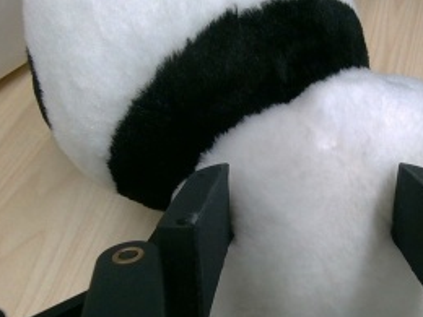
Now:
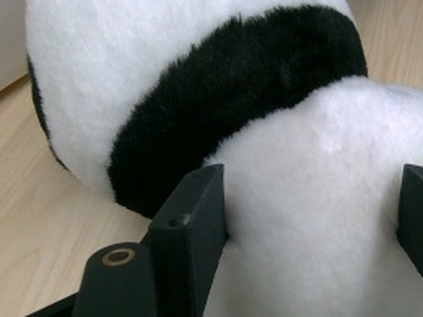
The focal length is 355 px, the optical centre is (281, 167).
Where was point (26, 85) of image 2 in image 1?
[27, 74]
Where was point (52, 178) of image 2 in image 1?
[56, 162]
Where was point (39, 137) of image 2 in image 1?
[43, 122]
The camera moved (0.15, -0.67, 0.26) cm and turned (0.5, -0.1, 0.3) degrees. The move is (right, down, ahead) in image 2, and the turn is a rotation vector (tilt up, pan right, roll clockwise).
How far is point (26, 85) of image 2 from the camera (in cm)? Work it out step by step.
In image 1: (27, 74)
Lens distortion: small
Corrected for the turn = (27, 74) rotated by (-0.5, 0.1, -0.3) degrees = (28, 79)
Disparity in y = 79 − 85 = -6 px, too small to triangulate
Depth ≈ 23.6 cm
